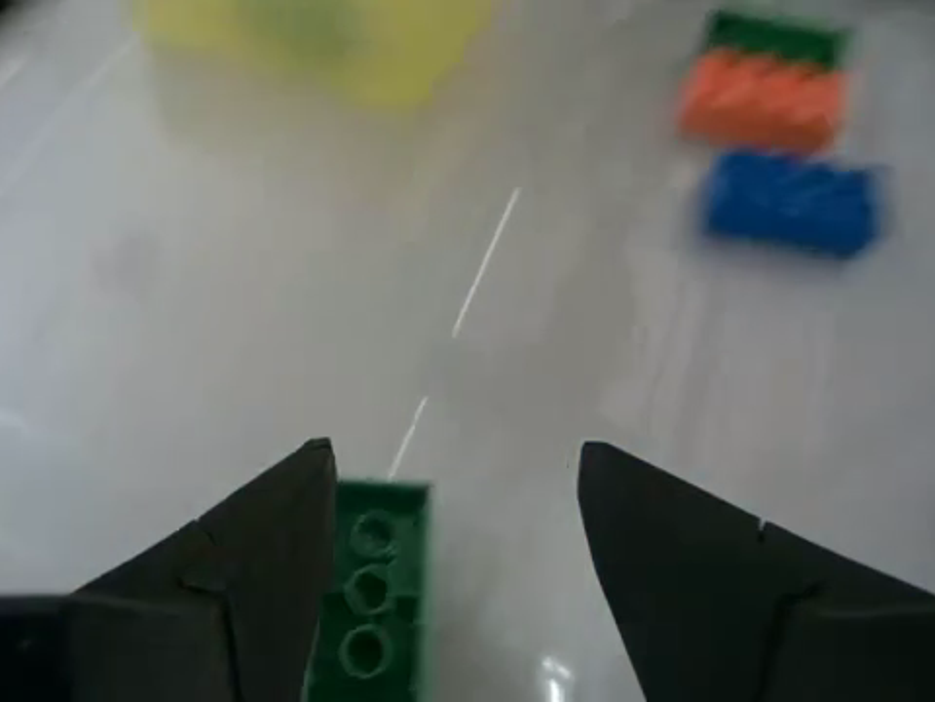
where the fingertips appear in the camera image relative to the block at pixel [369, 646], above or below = Above.
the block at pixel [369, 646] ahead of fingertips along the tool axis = 0.031 metres.
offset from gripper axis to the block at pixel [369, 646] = 0.019 metres to the left, 0.071 metres down.
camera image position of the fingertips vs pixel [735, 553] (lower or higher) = Higher.
